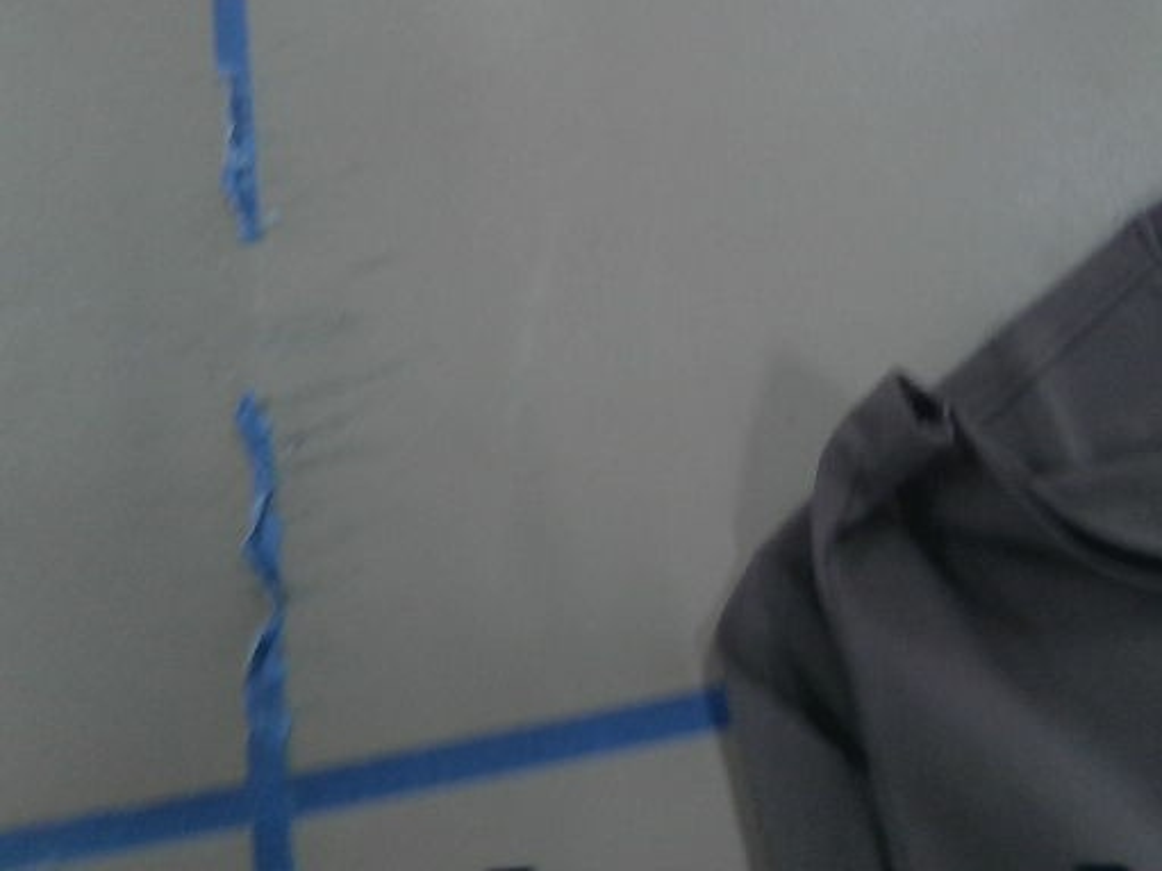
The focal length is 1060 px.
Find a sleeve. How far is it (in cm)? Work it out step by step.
Position in the image: (797, 756)
Opposite edges: (733, 716), (846, 690)
Size in the image = √((846 − 733)² + (716 − 690)²) = 116 px
True size ≈ 2.7 cm
Distance = focal length × true size / size in the image = 1060 × 2.7 / 116 = 24.7 cm
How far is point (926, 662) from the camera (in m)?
0.247
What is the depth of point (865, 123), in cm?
30.1
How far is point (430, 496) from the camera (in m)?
0.265
